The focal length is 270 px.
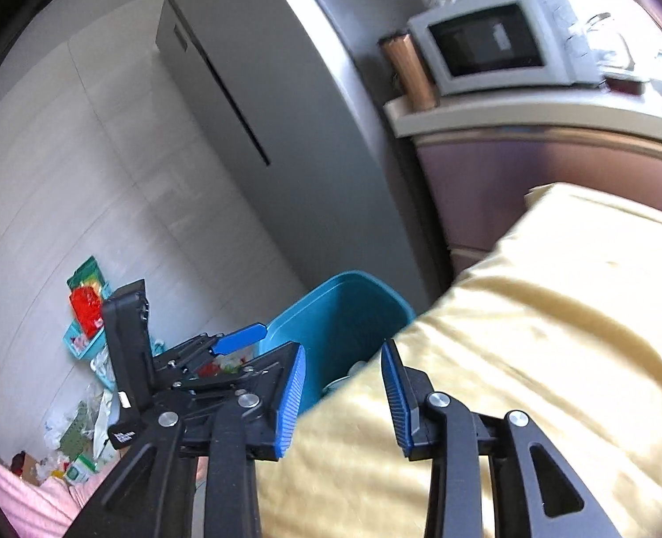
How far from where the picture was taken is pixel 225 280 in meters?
1.362

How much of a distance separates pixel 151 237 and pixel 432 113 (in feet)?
4.129

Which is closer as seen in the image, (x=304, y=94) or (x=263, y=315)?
(x=304, y=94)

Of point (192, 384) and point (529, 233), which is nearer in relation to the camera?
point (192, 384)

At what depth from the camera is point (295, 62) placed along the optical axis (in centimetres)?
49.1

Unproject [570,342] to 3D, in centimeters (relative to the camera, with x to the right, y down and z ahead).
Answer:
(16.4, 4.8, 12.6)

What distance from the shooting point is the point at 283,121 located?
0.685 m

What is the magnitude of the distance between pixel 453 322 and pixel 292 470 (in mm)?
169

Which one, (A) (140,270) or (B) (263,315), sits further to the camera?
(B) (263,315)

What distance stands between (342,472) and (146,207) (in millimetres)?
1352

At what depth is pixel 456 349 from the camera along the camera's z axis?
0.176m

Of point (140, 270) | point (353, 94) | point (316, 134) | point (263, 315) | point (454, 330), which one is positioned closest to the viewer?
point (454, 330)

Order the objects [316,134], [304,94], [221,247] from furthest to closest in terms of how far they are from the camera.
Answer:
[221,247]
[316,134]
[304,94]

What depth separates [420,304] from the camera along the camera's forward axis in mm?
845

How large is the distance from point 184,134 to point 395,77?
3.447 feet

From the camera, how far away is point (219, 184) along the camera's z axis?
124.8 centimetres

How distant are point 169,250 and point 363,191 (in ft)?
3.312

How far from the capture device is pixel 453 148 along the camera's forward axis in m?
0.498

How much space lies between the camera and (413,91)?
0.499 meters

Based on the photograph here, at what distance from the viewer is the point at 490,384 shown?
143 millimetres

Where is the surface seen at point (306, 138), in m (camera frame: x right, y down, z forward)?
(-0.068, -0.357, 0.677)

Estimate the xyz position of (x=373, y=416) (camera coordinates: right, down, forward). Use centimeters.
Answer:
(2.9, 10.1, 16.5)

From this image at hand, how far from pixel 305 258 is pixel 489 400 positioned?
3.929 feet
